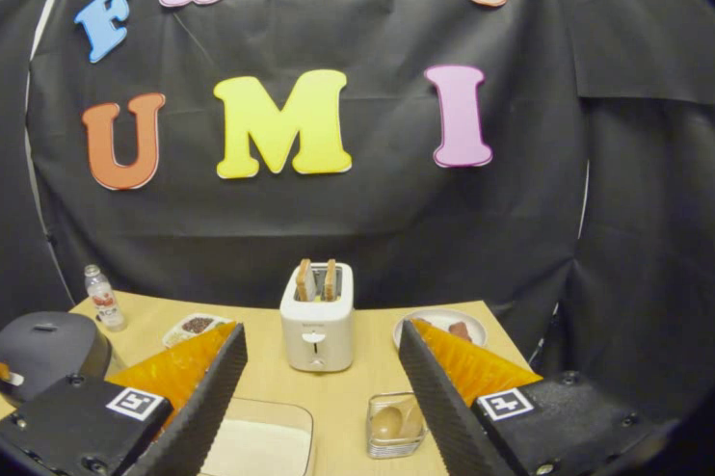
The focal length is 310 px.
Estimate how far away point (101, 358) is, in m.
0.320
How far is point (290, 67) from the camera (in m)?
0.768
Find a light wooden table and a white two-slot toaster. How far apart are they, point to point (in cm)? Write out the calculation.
Light wooden table: pixel (360, 393), depth ≈ 45.4 cm
White two-slot toaster: pixel (317, 321), depth ≈ 47.9 cm
Difference in the image plane ≈ 18.0 cm
Depth difference = 47.9 - 45.4 = 2.5 cm
Distance = √(difference in the image plane² + depth difference²) = √(18.0² + 2.5²) = 18.2 cm
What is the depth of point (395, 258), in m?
0.831
